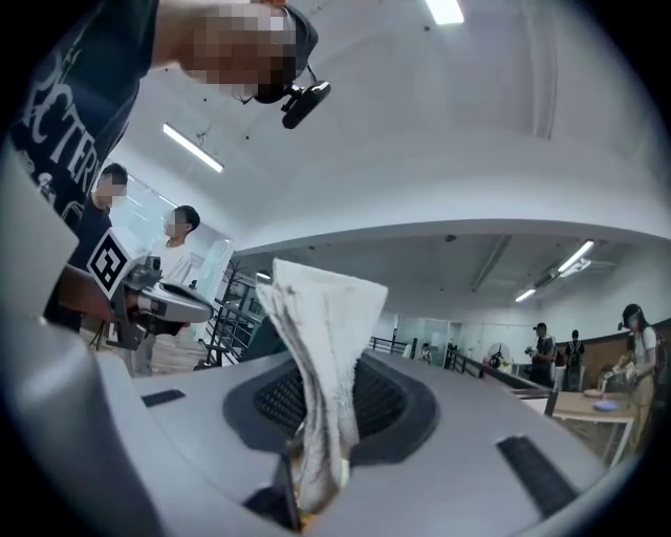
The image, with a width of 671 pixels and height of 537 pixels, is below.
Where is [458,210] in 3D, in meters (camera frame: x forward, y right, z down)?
(1.031, 0.970, -0.461)

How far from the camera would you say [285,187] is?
9.856 ft

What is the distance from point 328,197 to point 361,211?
0.649 m

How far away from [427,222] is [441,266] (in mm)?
3139

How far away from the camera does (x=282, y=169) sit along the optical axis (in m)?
2.695

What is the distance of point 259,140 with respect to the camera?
7.098 feet

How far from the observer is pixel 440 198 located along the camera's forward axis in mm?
1157

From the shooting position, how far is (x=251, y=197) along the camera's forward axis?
3264mm

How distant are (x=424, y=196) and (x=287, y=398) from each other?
5.297 ft

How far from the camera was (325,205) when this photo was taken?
1969 millimetres

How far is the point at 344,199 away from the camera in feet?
5.968

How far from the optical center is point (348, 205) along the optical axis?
1733 mm

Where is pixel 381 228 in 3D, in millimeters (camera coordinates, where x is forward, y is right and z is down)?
(1381, 407, -366)

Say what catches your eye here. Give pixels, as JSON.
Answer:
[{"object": "cloth", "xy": [319, 346]}]

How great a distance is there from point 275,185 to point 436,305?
5.977 metres

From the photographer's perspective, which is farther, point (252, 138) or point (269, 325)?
point (252, 138)

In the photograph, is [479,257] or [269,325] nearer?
[269,325]

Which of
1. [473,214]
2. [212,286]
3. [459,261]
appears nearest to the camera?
[473,214]
